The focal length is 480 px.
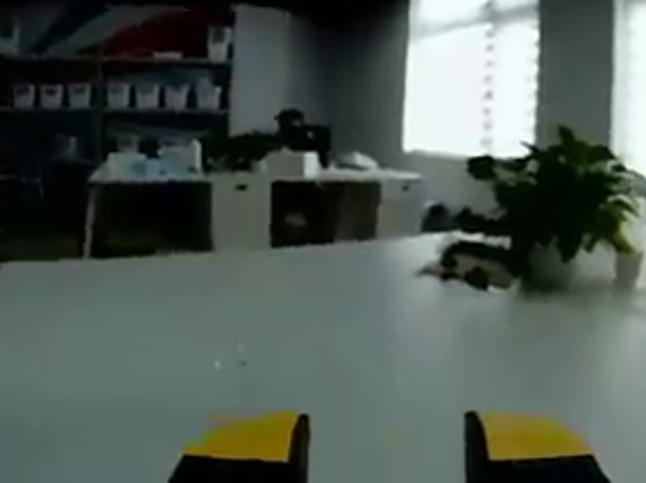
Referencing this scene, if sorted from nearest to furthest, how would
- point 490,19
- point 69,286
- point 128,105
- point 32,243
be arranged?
point 69,286 → point 490,19 → point 32,243 → point 128,105

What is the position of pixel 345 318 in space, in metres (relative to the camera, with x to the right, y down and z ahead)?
(0.039, 0.136, 0.841)

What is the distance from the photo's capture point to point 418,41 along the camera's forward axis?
440.2 cm

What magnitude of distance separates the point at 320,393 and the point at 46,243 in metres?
4.300

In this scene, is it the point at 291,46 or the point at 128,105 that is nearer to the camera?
the point at 128,105

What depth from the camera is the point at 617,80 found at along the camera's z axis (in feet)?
7.657

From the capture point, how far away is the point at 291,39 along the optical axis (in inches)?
226.02

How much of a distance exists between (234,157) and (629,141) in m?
2.777

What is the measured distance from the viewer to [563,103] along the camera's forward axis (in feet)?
8.994

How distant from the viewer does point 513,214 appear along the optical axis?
982 millimetres

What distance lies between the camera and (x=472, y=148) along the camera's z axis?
3.773 metres

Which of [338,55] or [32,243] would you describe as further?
[338,55]

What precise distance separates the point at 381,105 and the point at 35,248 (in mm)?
3832

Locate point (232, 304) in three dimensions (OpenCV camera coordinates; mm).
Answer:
(-172, 121, 894)

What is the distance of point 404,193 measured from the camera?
3495 mm

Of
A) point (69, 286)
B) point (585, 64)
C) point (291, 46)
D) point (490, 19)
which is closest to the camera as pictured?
point (69, 286)

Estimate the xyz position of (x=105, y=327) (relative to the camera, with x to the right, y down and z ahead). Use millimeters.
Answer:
(-369, 149, 744)

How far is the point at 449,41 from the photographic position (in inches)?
154.89

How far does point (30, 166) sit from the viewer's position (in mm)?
4752

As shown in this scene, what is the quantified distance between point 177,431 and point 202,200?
304.1 cm

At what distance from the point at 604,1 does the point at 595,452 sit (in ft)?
9.640

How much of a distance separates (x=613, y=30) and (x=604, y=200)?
2.121 m

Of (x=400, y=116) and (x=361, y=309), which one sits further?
(x=400, y=116)
